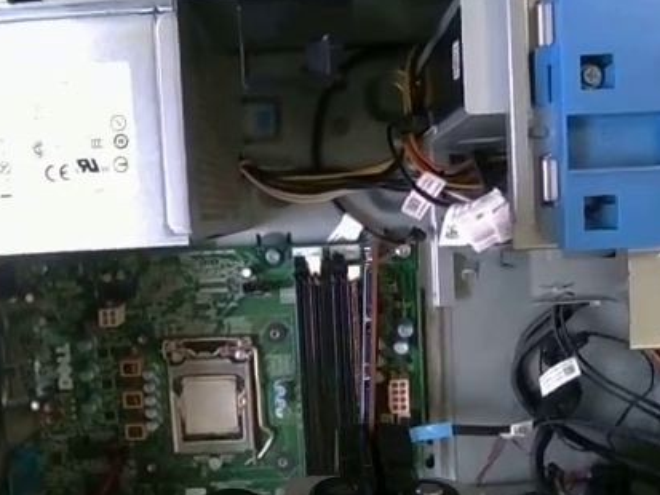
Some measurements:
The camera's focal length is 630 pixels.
Prompt: Sorting the processor socket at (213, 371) and the blue drive bracket by pixel row counted from the top, largest first, which ends up first in the list: the blue drive bracket or the processor socket?
Response: The processor socket

Prompt: After rotating the image 180 degrees, does the blue drive bracket appear to the left of the processor socket?
Response: Yes

Prompt: If I push the processor socket from its left side, will it move toward the centre or away from the centre of the photo?
Response: Toward the centre

Prompt: Stretching a string straight from the camera to each, which of the blue drive bracket or the processor socket needs less string?
Response: The blue drive bracket

Prompt: Is the left half of the image free of the blue drive bracket?
Response: Yes

Prompt: Which of the processor socket or the blue drive bracket could the wrist camera touch with a shorter straight move?
Response: The blue drive bracket

